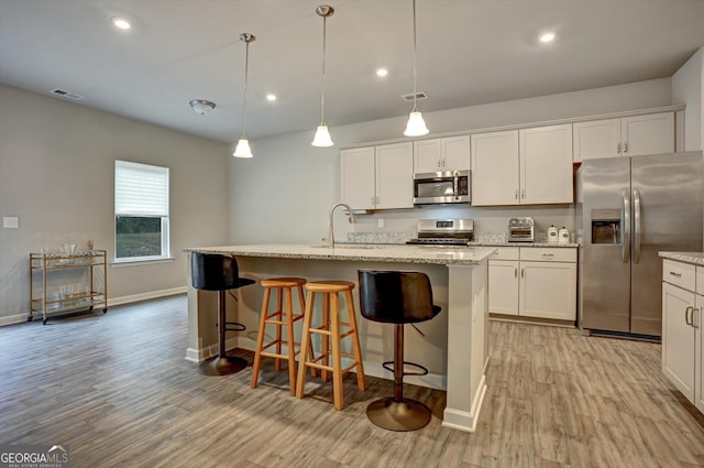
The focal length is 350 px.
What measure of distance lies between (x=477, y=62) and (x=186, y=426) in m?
3.80

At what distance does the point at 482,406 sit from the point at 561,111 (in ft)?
12.2

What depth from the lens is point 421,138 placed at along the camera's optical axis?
183 inches

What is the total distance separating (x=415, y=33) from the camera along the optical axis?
2.86m

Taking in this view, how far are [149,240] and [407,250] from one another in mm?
4629

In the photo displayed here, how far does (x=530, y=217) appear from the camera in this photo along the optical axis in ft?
14.2

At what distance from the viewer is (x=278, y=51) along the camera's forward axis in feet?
10.7

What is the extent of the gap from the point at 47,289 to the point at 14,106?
215 cm

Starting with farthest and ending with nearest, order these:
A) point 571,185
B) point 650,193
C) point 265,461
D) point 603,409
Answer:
point 571,185 > point 650,193 > point 603,409 > point 265,461

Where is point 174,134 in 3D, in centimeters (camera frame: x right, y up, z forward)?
(-291, 162, 579)

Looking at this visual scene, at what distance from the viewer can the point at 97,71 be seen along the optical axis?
3613 millimetres

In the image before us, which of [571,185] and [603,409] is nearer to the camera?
[603,409]

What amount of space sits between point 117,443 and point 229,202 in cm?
542

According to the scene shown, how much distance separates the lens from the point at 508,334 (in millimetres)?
3703

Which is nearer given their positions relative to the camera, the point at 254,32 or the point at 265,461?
the point at 265,461

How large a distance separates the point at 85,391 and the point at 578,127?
5.08m

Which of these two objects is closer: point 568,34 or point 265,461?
point 265,461

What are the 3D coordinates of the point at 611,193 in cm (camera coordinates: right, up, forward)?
(255, 40, 347)

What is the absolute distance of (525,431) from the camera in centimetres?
190

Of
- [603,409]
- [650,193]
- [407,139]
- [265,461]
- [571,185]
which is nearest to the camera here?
[265,461]

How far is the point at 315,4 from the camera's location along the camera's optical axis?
8.52 ft

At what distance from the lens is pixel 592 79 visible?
152 inches

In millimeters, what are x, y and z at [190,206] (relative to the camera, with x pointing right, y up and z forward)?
(-2777, 474, 6094)
